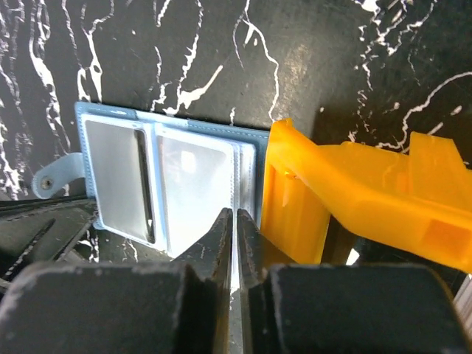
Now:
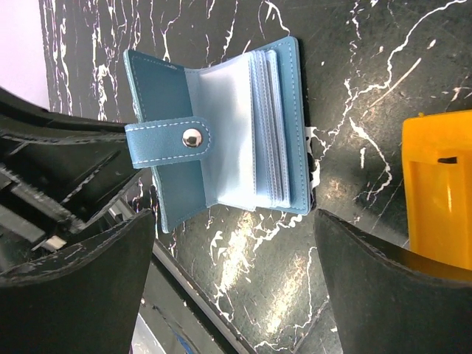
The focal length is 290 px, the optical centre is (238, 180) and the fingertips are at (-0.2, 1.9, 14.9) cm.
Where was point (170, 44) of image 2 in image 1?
[100, 50]
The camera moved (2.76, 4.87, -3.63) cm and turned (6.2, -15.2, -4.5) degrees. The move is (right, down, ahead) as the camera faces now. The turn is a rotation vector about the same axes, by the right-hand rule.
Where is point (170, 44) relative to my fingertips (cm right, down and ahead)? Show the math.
Same point in image 1: (100, 50)
Lens distortion: small
With the camera's turn undone = (100, 50) rotated by (-6.2, 15.2, 4.5) degrees = (197, 88)
Parallax in y = 88 - 44 = 44 px
Pixels from centre = 88 - 180 = -92 px
Depth = (focal length * move down - pixels from centre * move ahead) / parallax = (290 * 4.87 - (-92) * (-3.63)) / 44 = (1412.3 - 333.96) / 44 = 1078.34 / 44 = 24.5 cm
Right of the camera = (x - centre x) * depth / focal length = (170 - 238) * 24.5 / 290 = -5.7 cm
Down from the camera = (y - centre y) * depth / focal length = (44 - 180) * 24.5 / 290 = -11.5 cm
Offset = (right, down, depth) - fingertips = (-5.7, -11.5, 24.5) - (-0.2, 1.9, 14.9) = (-5.5, -13.4, 9.6) cm
Would closing now pinch that exact spot? no
